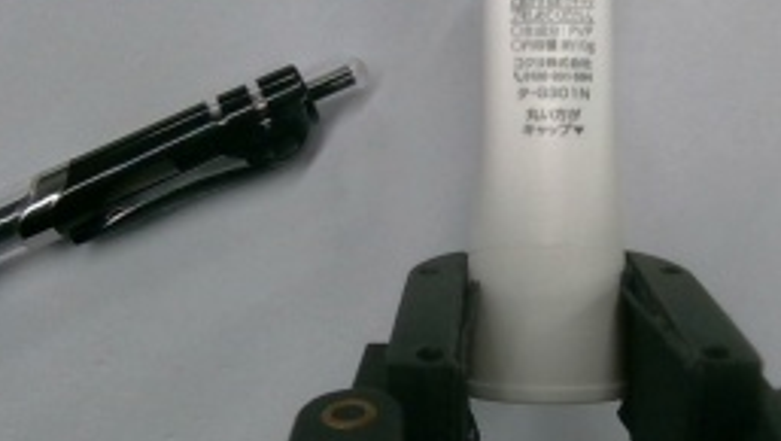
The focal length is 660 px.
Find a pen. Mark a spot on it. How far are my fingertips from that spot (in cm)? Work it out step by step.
Where the fingertips would meet: at (533, 314), depth ≈ 11.4 cm
Pen: at (92, 193), depth ≈ 11.5 cm
Ahead = object depth - fingertip depth = 11.5 - 11.4 = 0.1 cm
Right of the fingertips ≈ -7.7 cm
Down from the fingertips ≈ -2.1 cm
Total distance = √(ahead² + right² + down²) = √(0.1² + (-7.7)² + (-2.1)²) = 8.0 cm
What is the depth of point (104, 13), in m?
0.128
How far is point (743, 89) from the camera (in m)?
0.140
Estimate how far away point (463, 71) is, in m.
0.134
